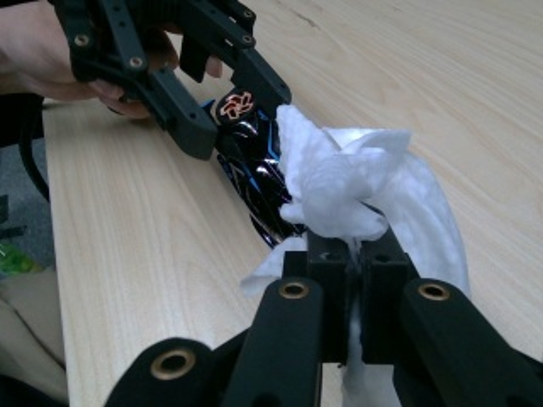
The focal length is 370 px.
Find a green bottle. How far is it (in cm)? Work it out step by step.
Position in the image: (4, 258)
Opposite edges: (0, 271), (14, 248)
Apparent span = sqrt((14 - 0)^2 + (271 - 248)^2) = 27 px
Real span: about 6.2 cm
Depth = focal length * real span / apparent span = 370 * 6.2 / 27 = 85.0 cm
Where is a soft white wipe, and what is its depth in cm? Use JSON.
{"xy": [348, 167], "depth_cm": 9.0}
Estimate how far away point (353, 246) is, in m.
0.088
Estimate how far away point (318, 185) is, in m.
0.088
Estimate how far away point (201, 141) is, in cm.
16.4
